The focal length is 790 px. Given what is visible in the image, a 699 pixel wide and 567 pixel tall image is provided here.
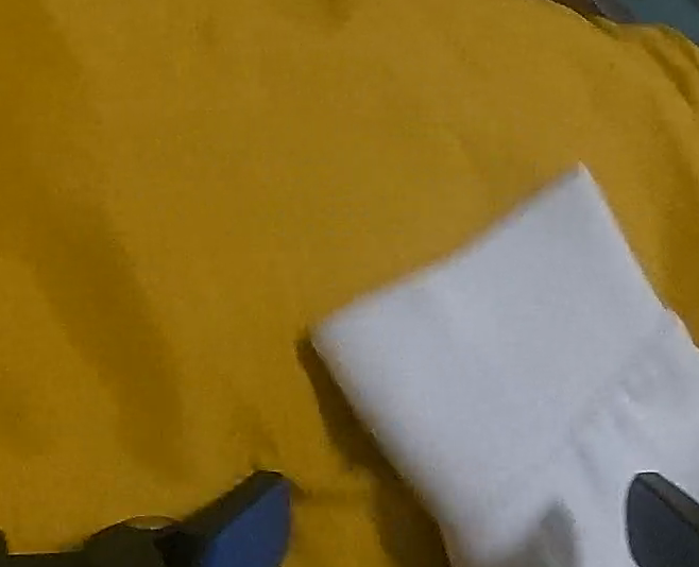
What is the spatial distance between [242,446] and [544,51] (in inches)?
6.62

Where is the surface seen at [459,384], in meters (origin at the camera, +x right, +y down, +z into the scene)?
(0.025, 0.023, 0.175)

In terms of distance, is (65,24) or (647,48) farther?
(647,48)

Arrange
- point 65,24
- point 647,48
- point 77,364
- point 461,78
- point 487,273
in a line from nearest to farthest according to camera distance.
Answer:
point 77,364 < point 65,24 < point 487,273 < point 461,78 < point 647,48

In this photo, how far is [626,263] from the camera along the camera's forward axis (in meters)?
0.214

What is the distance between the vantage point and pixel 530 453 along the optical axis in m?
0.176

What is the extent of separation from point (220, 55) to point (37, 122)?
0.053 metres

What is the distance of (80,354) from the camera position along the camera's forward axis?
0.137 meters

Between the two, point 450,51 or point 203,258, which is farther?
point 450,51

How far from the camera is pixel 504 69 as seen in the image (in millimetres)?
234

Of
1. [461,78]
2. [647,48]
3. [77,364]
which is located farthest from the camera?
[647,48]

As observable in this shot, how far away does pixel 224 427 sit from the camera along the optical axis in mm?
148

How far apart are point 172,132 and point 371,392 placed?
0.229ft

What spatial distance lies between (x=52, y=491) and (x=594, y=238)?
154mm

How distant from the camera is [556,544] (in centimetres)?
16.7

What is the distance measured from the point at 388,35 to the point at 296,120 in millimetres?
48

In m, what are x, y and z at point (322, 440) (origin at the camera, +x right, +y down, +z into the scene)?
(-0.006, 0.033, 0.162)

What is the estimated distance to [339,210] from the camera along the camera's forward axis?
0.184 m

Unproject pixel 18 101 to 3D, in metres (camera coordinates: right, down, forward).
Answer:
(-0.067, -0.036, 0.145)

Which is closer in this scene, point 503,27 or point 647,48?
point 503,27

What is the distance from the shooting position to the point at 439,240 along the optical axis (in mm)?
197

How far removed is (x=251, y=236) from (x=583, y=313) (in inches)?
3.62

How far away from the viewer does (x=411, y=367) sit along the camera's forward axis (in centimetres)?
17.1
